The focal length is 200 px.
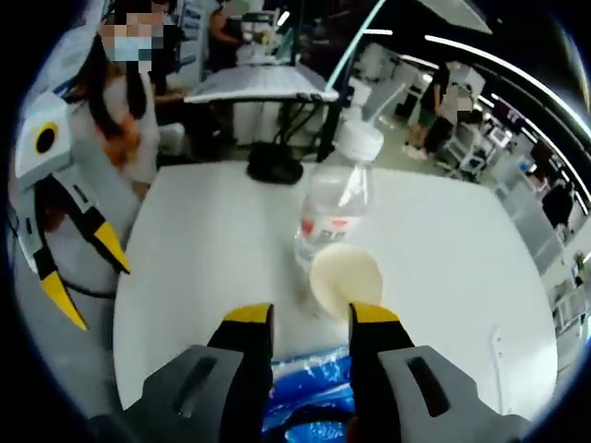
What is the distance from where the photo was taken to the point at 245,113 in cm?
146.4

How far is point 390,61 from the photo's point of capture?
305.0 cm

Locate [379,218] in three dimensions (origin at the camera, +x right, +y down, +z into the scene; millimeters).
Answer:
(129, 4, 326)

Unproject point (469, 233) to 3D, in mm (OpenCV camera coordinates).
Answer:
(404, 44, 355)

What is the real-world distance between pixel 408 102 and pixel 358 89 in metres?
2.65

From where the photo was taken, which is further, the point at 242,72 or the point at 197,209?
the point at 242,72

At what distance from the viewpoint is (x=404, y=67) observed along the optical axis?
2.92 meters

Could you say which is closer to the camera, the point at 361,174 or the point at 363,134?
the point at 363,134

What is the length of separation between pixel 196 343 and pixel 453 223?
0.53 m

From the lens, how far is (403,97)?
3171 millimetres

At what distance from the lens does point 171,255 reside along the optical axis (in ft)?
0.70

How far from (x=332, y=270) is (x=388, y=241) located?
0.557 feet

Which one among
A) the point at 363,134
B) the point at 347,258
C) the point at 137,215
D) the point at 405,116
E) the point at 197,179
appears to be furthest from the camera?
the point at 405,116

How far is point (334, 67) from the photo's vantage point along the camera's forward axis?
0.26m

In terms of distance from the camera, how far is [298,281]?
228 mm

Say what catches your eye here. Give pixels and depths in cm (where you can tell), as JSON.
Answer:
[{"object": "bag", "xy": [305, 397]}, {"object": "bottle", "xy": [332, 208], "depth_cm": 15.5}, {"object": "cup", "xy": [344, 278], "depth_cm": 16.4}]

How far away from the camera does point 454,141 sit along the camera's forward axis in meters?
2.02

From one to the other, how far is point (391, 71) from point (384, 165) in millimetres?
3103
